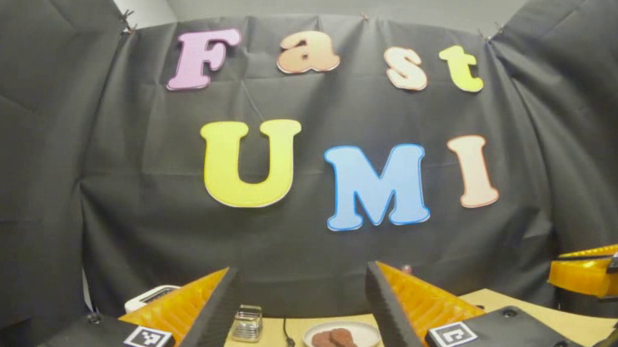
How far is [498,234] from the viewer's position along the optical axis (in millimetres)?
811

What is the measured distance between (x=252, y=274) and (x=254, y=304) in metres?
0.128

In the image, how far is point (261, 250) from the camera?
814 millimetres

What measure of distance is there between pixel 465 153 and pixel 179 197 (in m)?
1.057

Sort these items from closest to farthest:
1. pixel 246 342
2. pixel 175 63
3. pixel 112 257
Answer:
pixel 246 342 → pixel 112 257 → pixel 175 63

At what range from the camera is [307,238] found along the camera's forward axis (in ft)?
2.730

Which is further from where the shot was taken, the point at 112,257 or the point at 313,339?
the point at 112,257

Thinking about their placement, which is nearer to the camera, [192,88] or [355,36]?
[192,88]

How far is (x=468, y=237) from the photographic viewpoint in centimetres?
82.0

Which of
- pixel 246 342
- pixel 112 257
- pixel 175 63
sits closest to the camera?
pixel 246 342

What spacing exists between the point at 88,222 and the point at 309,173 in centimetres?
87.1

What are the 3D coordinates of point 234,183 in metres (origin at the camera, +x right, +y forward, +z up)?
(-0.244, 0.848, -0.040)

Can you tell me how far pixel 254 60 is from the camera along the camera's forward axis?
3.157ft

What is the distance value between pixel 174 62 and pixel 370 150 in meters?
0.904

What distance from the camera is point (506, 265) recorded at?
0.785m

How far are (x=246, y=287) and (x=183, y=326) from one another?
804 millimetres

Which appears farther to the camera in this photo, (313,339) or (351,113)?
(351,113)

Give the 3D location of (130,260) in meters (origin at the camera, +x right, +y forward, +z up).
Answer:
(-0.638, 0.759, -0.378)

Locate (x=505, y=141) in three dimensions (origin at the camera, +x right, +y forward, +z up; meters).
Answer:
(0.839, 0.901, 0.131)

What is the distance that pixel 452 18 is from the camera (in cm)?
206.2

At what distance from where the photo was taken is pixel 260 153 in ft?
2.896

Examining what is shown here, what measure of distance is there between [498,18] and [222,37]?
2920mm

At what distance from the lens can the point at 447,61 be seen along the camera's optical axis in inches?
40.09
